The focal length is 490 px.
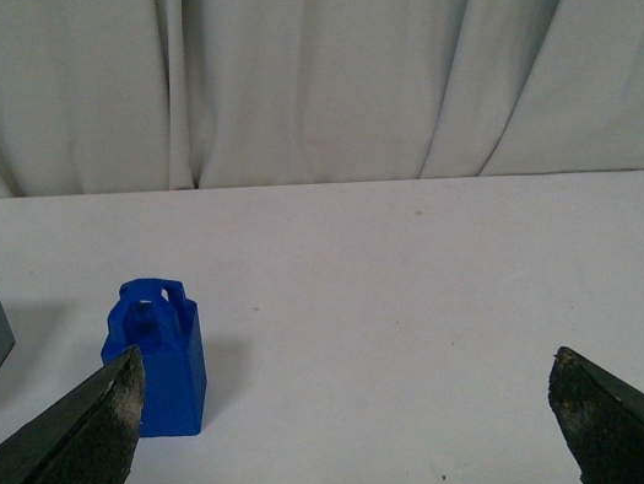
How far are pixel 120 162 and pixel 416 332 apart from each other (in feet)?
1.284

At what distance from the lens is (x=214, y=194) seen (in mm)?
597

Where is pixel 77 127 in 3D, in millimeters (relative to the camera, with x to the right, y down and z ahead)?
(-271, -128, 529)

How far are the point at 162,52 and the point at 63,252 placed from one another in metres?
0.225

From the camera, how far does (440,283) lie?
1.472 feet

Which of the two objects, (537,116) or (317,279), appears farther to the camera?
(537,116)

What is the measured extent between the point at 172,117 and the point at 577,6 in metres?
0.440

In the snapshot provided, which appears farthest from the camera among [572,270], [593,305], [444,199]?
[444,199]

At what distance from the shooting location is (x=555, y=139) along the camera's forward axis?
2.085 ft

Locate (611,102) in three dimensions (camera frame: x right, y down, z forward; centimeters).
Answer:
(35.1, -16.9, 60.8)

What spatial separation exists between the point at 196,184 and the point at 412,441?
0.427 m

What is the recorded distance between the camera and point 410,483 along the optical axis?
271mm

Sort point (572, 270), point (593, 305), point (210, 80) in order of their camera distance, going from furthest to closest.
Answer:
point (210, 80) → point (572, 270) → point (593, 305)

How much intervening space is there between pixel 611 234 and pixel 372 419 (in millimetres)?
381

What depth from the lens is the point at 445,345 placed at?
373 millimetres

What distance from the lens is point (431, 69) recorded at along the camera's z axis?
55.3 cm

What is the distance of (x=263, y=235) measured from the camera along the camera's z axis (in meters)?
0.511

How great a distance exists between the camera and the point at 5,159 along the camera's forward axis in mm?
546

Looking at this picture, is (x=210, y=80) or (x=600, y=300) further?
(x=210, y=80)

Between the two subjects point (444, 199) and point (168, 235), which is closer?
point (168, 235)

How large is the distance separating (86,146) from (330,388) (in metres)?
0.405

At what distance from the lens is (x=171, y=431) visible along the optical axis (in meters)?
0.288

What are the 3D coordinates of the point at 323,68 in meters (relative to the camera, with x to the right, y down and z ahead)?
(0.001, -0.188, 0.532)
